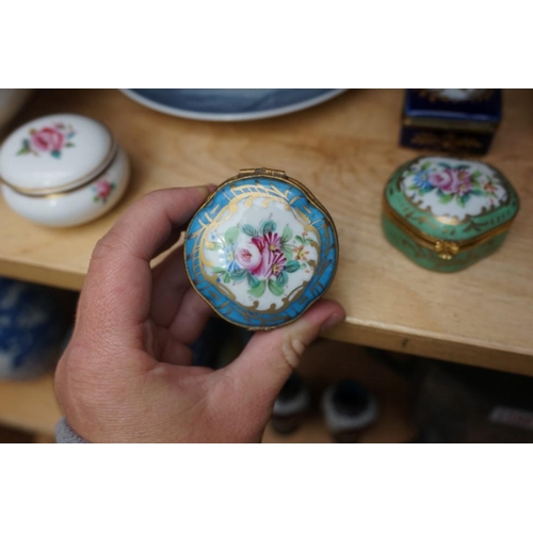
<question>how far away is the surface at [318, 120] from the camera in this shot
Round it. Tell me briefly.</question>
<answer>Looks like 0.41m.</answer>
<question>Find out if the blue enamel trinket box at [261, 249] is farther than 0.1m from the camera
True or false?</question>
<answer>true</answer>
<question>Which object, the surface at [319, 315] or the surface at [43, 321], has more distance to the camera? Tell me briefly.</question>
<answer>The surface at [43, 321] is the more distant one.</answer>
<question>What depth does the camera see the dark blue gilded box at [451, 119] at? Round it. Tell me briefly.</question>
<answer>Depth: 0.37m.</answer>
